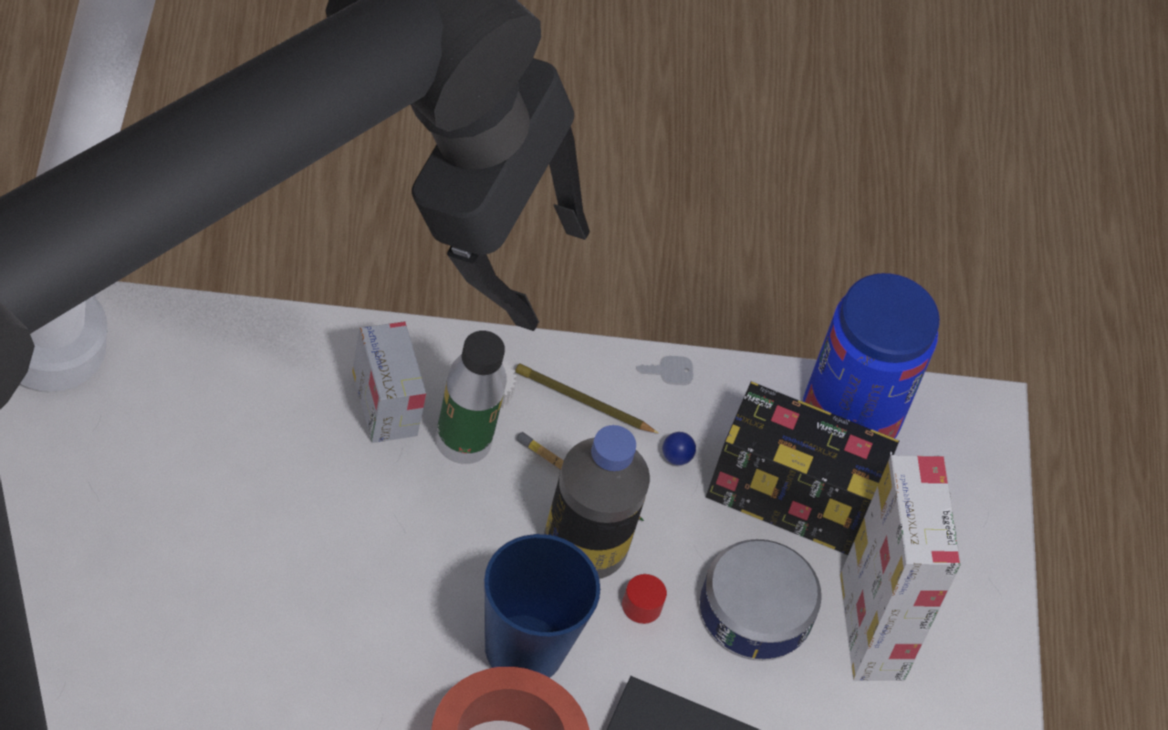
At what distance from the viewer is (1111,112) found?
12.139ft

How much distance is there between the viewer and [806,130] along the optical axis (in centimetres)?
362.2

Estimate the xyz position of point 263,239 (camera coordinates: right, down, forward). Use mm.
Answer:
(-327, -128, 3438)

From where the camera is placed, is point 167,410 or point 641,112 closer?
point 167,410

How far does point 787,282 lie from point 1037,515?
0.359 metres

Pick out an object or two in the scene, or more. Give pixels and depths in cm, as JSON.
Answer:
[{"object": "cylinder", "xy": [644, 599], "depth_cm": 242.7}, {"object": "box", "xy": [389, 381], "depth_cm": 245.1}]

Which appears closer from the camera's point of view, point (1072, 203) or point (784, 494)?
point (784, 494)

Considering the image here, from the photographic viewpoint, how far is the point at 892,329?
244.6cm

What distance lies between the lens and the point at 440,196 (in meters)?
2.014

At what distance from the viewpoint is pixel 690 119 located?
11.831ft

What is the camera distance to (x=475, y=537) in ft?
8.071

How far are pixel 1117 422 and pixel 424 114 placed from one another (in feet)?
5.536

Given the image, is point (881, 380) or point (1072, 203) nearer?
point (881, 380)

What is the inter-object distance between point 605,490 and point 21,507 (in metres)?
0.421

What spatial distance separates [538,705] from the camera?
234.9cm

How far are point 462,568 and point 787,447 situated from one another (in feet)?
0.826

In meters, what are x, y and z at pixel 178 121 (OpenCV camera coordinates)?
(-0.207, -0.124, 1.725)

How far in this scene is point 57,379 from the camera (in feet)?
8.064
